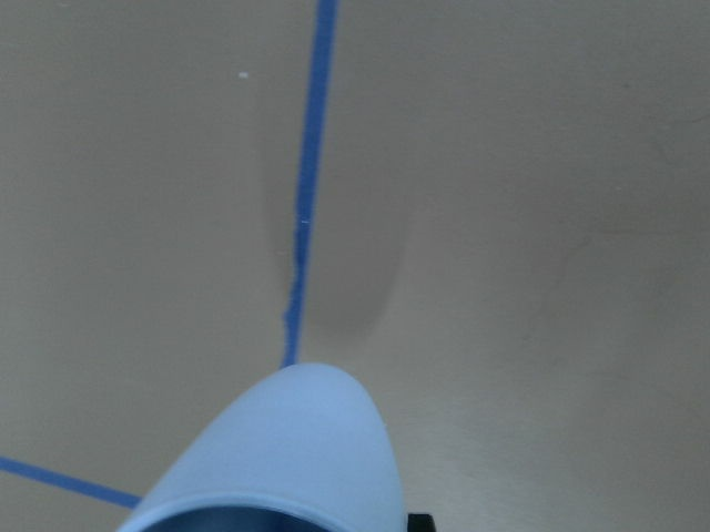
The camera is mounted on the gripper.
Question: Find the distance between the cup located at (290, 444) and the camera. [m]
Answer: 0.127 m

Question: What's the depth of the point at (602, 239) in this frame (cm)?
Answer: 23.7 cm

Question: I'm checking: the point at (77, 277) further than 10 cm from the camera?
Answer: Yes

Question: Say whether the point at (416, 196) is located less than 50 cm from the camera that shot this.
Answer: Yes

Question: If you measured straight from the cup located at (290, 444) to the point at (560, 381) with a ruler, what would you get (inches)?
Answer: 6.8 in

